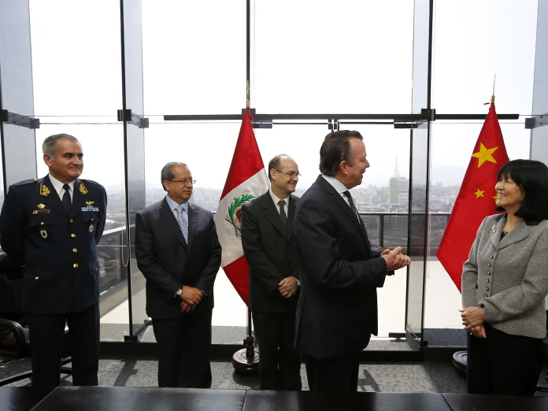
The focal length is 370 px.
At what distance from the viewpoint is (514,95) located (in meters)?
3.02

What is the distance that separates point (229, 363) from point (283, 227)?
1.44 metres

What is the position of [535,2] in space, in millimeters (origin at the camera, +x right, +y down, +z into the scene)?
(2117, -1639, 2970)

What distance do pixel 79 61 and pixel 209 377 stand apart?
9.02ft

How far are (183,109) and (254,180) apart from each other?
927 millimetres

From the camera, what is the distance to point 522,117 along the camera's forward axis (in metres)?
3.01

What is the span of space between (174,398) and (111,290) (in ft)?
7.90

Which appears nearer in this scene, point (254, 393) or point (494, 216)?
point (254, 393)

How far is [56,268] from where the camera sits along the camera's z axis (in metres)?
2.15

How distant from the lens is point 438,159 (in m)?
3.04

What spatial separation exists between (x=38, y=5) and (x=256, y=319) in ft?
10.3

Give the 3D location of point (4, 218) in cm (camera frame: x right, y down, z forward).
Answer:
(-151, 7, 213)

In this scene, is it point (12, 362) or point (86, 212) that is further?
point (12, 362)

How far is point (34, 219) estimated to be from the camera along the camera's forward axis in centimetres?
213

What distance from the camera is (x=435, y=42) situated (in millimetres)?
3027

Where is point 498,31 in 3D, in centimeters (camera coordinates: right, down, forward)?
(183, -141, 300)

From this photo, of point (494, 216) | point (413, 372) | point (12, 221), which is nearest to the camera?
point (494, 216)

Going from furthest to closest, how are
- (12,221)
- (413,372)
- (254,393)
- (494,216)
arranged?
(413,372), (12,221), (494,216), (254,393)

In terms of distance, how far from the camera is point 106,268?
336 centimetres

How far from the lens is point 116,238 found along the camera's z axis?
3.27 m

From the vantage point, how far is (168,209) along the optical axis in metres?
2.32

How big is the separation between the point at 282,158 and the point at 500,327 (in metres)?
1.45

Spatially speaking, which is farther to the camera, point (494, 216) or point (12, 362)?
point (12, 362)
